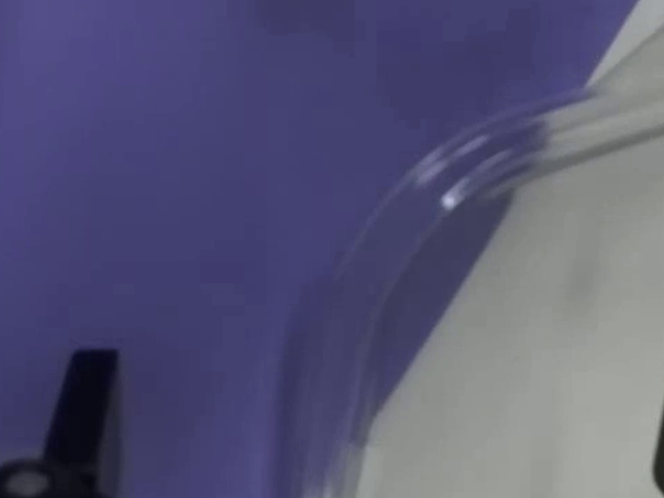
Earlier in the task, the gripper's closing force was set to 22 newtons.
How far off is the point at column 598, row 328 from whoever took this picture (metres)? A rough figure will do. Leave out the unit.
0.21
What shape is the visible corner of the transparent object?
It is a smooth, rounded curve.
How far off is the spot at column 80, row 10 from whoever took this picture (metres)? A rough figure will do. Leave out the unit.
0.14
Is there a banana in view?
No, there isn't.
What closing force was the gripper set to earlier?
22 newtons.
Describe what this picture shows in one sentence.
A blurry close-up shows a clear, see-through object with a curved edge lying across a purple area and a pale grey one, with dark parts at the lower left and right edge.
